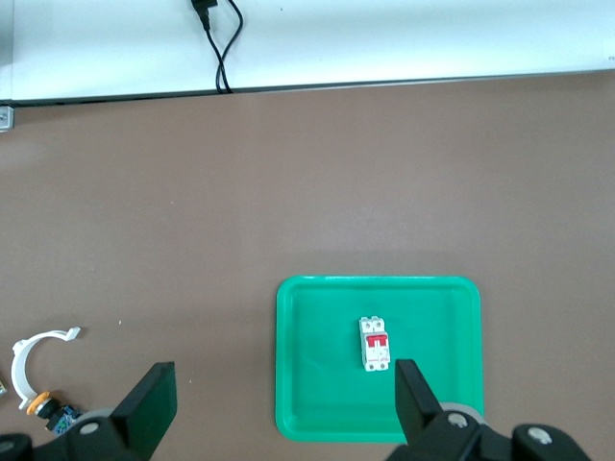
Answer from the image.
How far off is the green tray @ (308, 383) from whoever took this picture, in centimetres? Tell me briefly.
Close to 62.2 cm.
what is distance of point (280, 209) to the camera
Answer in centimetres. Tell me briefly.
65.1 cm.
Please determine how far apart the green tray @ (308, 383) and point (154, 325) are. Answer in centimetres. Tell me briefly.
~28.3 cm
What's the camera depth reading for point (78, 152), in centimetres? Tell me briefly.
Approximately 66.9 cm.
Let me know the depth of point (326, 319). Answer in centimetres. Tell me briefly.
63.1 cm or so.
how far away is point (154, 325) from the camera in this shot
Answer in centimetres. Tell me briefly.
Roughly 63.7 cm from the viewpoint.
